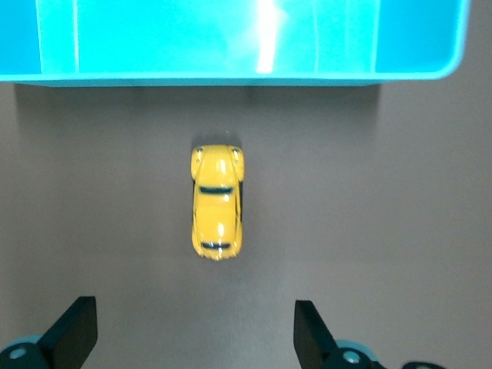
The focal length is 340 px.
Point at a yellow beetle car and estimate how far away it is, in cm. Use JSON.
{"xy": [217, 165], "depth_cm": 28.9}
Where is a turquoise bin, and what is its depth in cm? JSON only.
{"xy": [42, 31], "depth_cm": 30.1}
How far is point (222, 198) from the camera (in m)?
0.287
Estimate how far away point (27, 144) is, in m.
0.321
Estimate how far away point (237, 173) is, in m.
0.293
